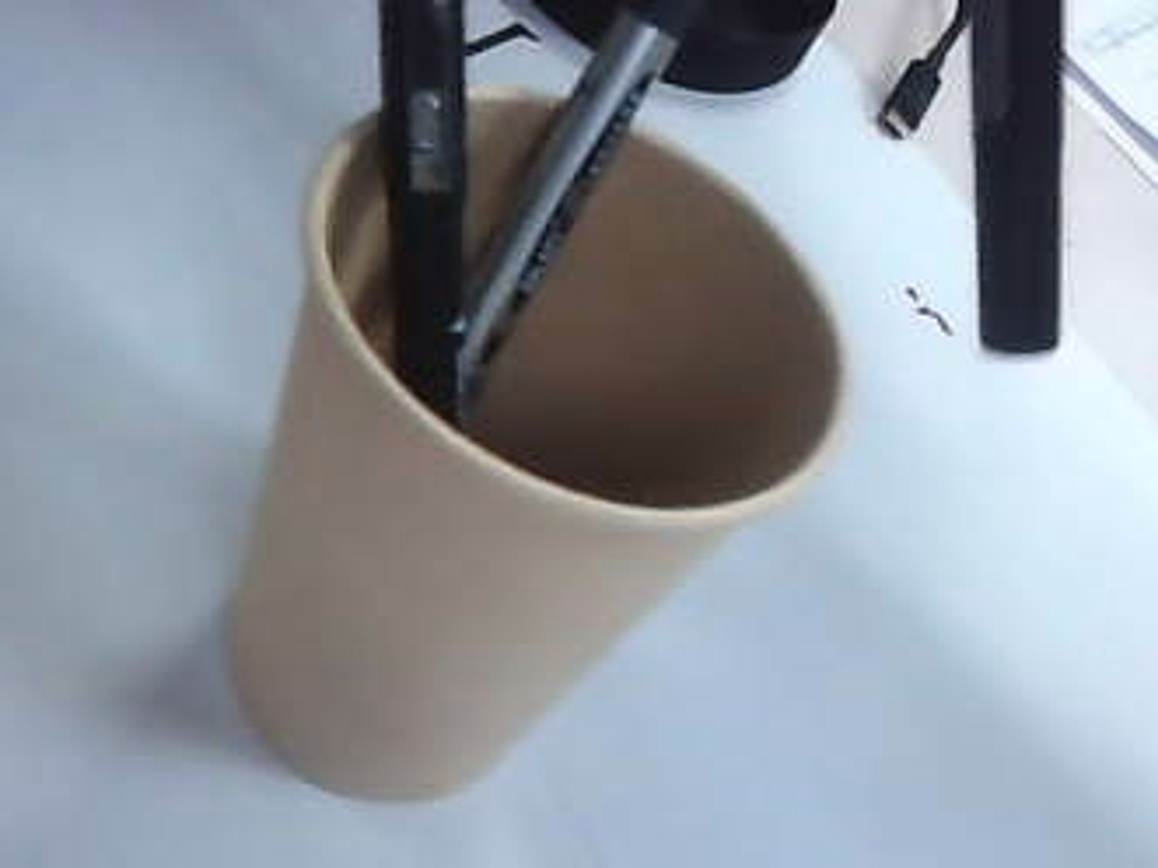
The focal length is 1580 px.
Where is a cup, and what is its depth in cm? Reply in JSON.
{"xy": [442, 575], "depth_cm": 19.8}
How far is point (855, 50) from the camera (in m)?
0.465
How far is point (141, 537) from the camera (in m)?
0.264
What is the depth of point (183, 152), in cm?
32.7
